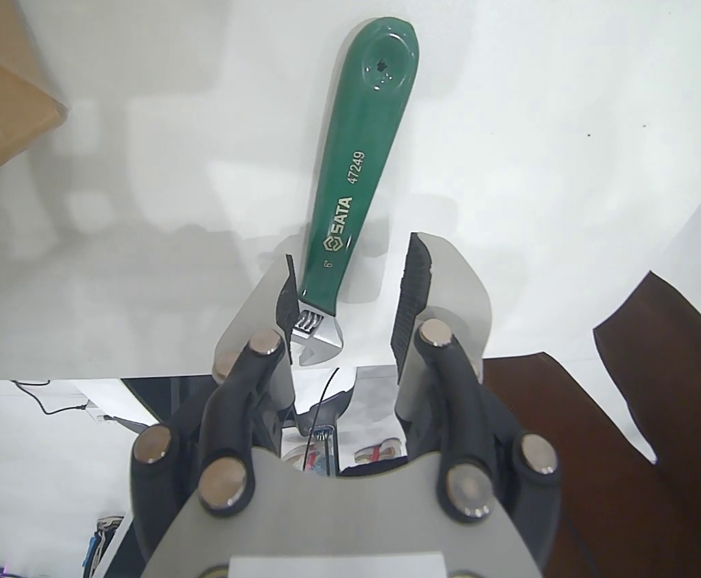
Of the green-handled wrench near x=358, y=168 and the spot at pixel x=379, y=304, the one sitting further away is the spot at pixel x=379, y=304.
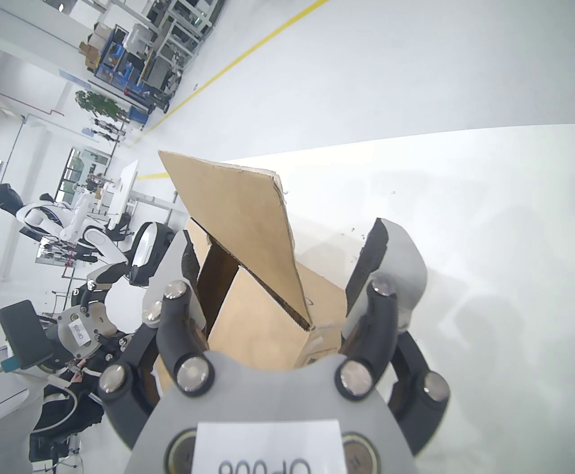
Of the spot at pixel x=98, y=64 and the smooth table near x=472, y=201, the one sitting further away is the spot at pixel x=98, y=64.
